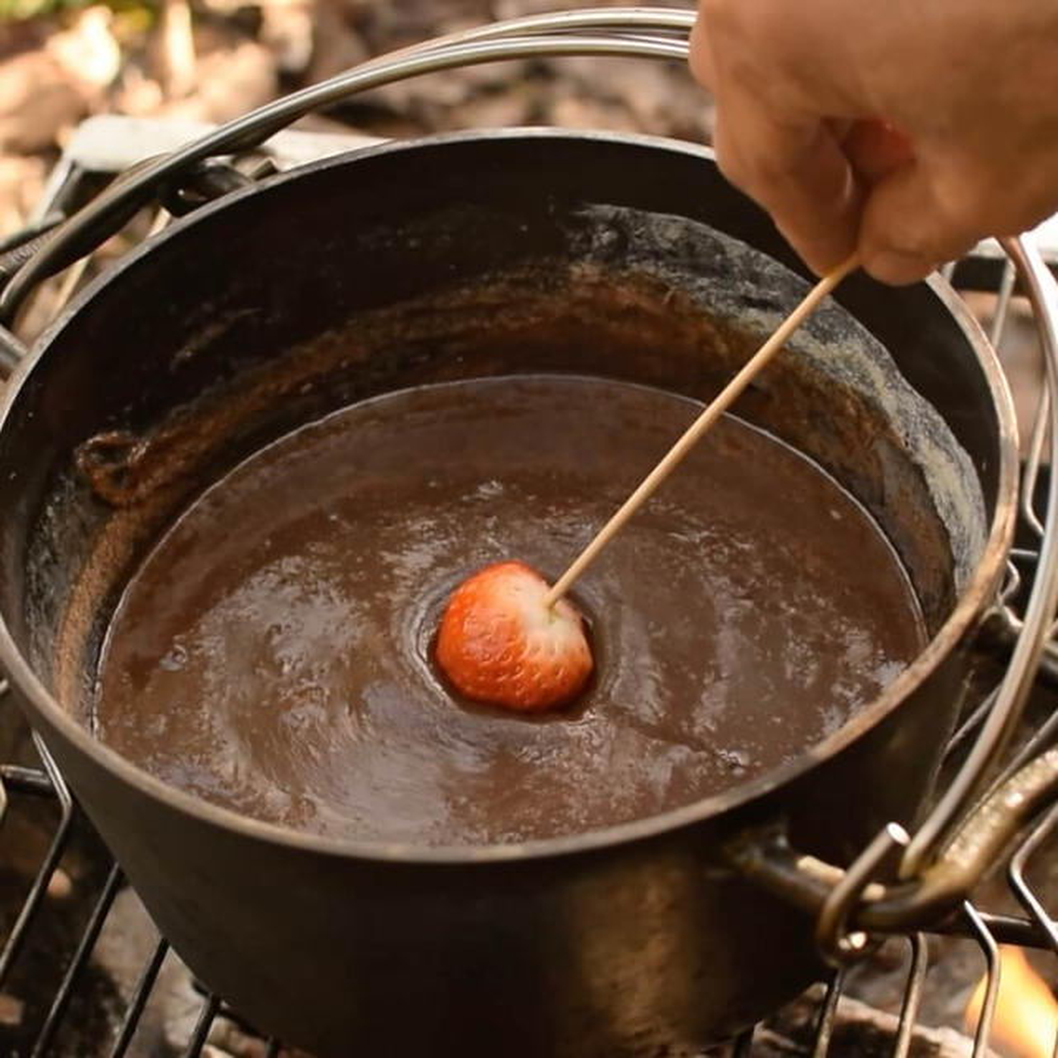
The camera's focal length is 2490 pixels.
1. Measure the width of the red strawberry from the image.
I'd estimate 1.4 inches.
